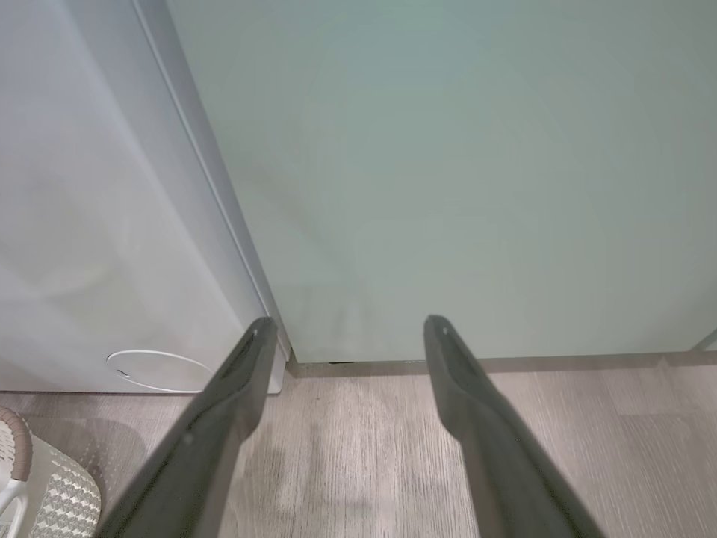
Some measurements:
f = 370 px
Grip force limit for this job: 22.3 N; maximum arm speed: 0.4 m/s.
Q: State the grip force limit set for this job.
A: The grip force limit is 22.3 N.
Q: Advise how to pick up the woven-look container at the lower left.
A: Grip its rim or handle gently.
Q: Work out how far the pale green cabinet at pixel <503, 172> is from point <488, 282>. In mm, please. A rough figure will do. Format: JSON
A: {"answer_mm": 104}
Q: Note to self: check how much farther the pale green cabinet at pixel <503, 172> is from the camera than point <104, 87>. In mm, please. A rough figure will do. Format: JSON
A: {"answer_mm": 52}
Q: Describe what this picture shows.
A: Two dark gripper fingers point toward a smooth pale green panel, with a white appliance-like panel and part of a light basket at the left, above a greyish wood-look floor.
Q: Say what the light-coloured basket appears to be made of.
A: Probably plastic
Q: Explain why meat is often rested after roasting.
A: Resting lets the juices settle back through the meat so that fewer run out when it is carved.
